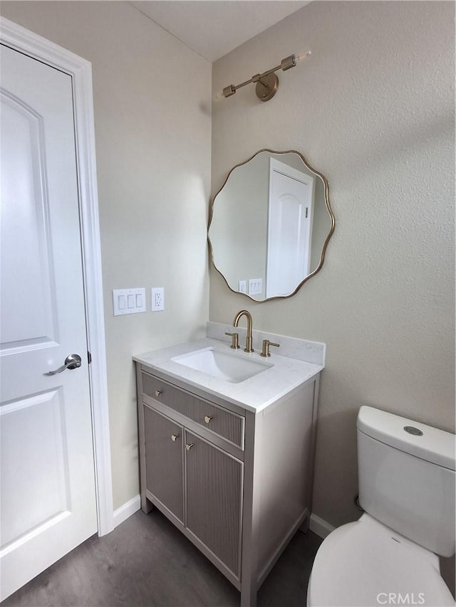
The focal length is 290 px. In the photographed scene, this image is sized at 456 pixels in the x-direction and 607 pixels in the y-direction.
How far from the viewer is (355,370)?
4.18ft

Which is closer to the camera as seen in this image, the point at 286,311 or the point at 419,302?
the point at 419,302

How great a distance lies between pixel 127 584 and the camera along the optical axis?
4.05ft

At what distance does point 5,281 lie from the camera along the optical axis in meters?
1.05

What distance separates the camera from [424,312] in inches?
42.6

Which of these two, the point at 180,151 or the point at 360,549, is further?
the point at 180,151

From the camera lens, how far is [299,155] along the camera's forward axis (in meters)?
1.35

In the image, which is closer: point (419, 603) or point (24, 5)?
point (419, 603)

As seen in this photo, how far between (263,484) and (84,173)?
1431 millimetres

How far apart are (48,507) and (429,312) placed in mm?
1760

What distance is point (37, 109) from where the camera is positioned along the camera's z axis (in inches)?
41.9

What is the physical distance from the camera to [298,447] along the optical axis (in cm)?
130

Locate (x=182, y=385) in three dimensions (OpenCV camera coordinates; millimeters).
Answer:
(-199, 354, 1248)

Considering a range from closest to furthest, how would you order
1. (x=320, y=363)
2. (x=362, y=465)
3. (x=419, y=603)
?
(x=419, y=603), (x=362, y=465), (x=320, y=363)

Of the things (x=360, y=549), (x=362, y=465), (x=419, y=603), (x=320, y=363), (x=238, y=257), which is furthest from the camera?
(x=238, y=257)

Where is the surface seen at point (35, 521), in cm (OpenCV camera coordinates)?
(-81, 93, 122)

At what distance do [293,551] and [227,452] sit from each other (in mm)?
756

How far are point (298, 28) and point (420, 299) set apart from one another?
132cm

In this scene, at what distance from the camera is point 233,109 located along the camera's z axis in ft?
5.23

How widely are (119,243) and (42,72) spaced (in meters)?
0.67

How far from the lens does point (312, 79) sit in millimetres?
1297

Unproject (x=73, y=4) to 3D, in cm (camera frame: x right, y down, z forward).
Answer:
(-60, -116, 112)

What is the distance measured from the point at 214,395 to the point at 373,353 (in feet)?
2.28
